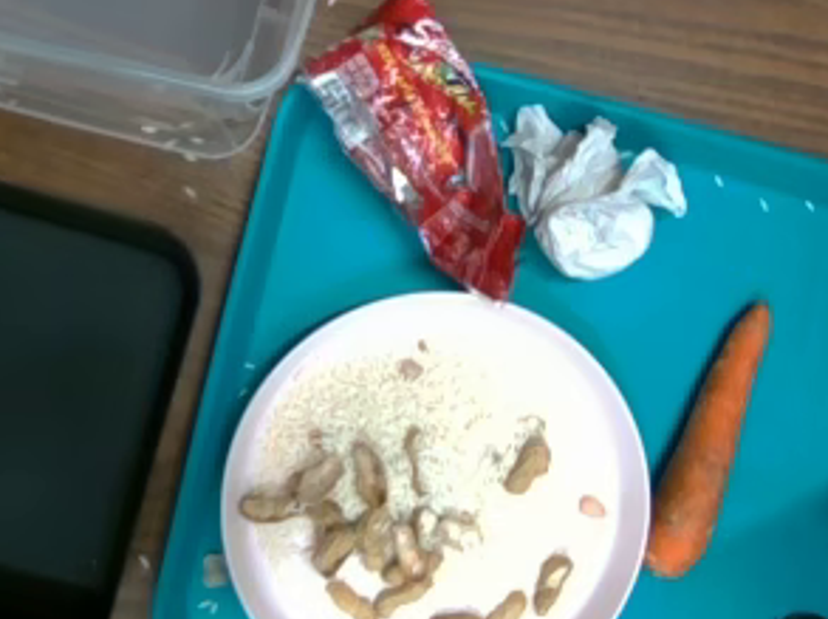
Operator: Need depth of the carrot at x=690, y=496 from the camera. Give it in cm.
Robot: 39.7cm
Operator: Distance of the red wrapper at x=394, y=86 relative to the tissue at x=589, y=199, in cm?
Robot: 9.5cm
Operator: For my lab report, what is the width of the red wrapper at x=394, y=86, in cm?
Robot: 5.4cm
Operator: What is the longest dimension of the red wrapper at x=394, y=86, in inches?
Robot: 4.8in
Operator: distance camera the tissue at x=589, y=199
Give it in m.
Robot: 0.389m
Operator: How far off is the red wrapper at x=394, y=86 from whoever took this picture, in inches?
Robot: 15.1in
